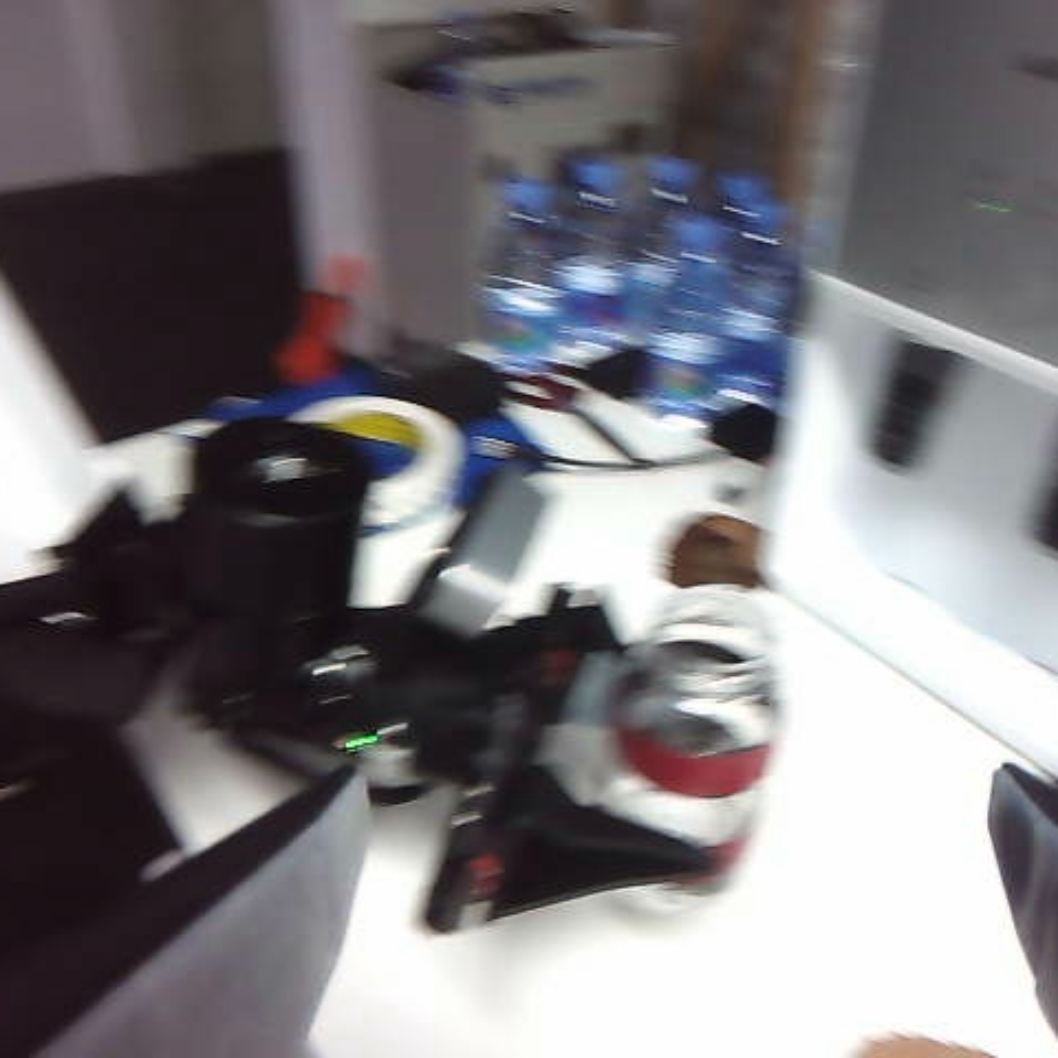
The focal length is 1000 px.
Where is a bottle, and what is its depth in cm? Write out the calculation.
Location: (521, 292)
Opposite edges: (522, 179), (522, 373)
Apparent size = 373 - 179 = 194 px
Real size ≈ 16.5 cm
Depth = focal length * real size / apparent size = 1000 * 16.5 / 194 = 85.1 cm
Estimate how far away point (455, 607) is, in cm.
32.3
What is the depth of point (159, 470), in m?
0.736
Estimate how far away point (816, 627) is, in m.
0.642
